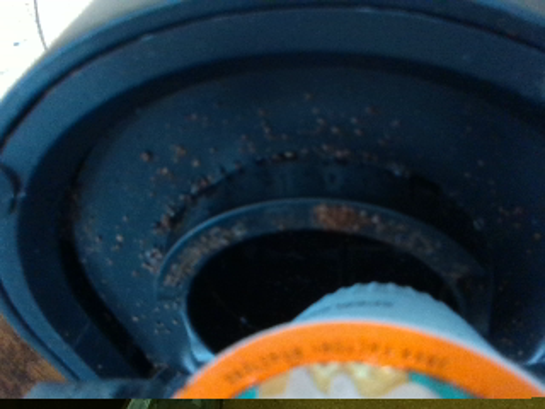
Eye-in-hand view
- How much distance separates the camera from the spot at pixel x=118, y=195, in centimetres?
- 9 centimetres
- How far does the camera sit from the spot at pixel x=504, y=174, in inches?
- 3 inches
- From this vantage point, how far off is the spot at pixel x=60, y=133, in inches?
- 3 inches
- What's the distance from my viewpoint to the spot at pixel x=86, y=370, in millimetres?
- 111 millimetres
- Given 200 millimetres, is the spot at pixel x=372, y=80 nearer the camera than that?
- yep
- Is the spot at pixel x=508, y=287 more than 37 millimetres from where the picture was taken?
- yep
